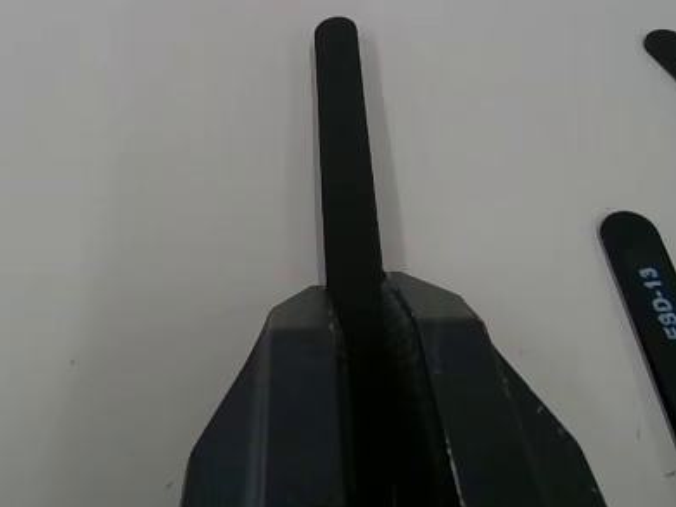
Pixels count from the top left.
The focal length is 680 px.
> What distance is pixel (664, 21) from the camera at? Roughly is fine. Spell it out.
five inches
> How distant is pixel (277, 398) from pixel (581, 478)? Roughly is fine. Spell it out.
one inch
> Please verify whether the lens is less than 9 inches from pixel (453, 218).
yes
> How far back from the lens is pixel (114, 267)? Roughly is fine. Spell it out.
four inches
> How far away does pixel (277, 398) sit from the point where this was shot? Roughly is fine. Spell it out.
three inches
